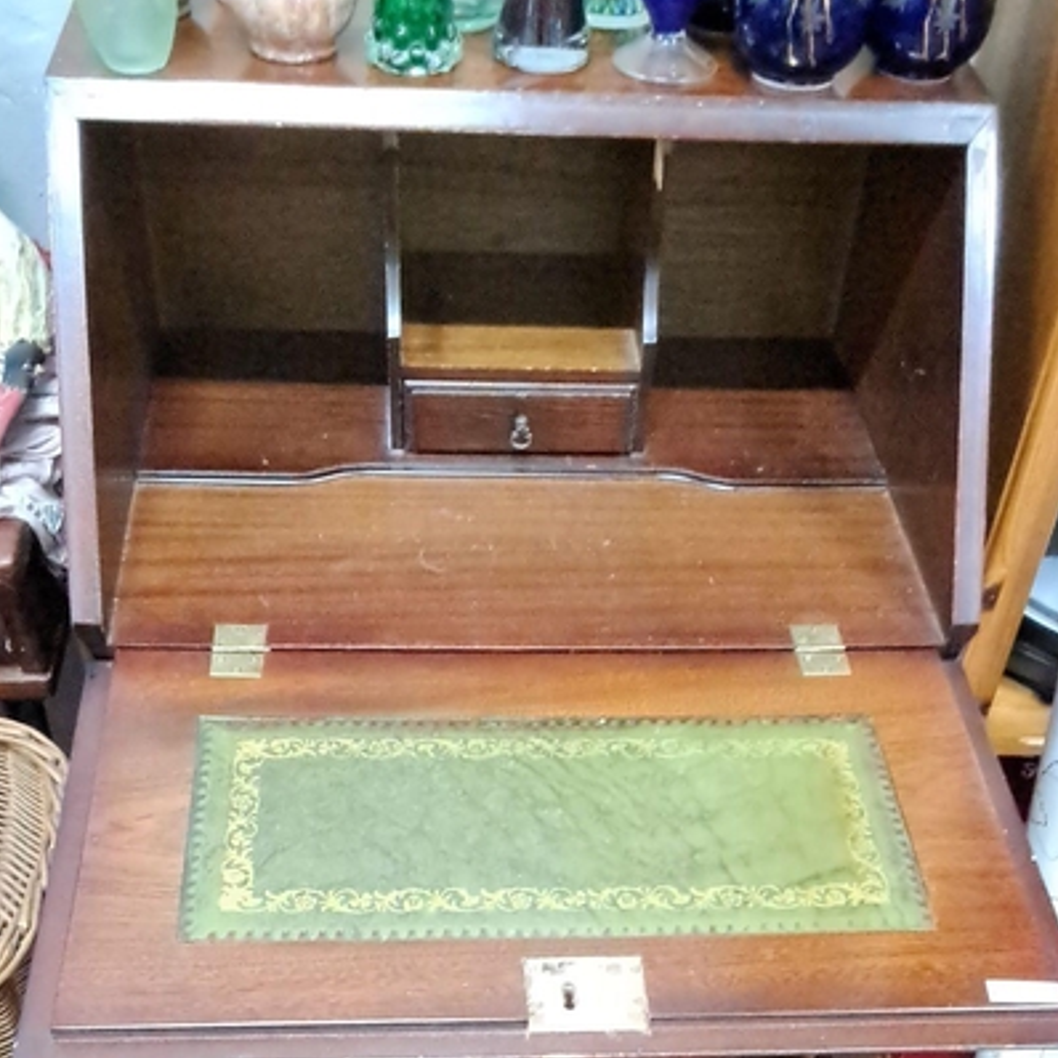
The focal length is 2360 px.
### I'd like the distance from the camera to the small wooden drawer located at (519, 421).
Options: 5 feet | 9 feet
5 feet

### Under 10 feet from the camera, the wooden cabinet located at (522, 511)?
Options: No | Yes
Yes

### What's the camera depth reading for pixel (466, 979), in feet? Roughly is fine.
4 feet

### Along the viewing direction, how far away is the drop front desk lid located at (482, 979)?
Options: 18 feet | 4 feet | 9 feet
4 feet

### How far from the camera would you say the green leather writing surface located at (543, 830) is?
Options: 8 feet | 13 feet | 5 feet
5 feet

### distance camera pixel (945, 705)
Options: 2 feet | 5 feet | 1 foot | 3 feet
5 feet

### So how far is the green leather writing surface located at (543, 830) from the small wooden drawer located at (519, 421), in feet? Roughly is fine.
1 foot

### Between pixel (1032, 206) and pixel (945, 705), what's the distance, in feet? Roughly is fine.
1 foot

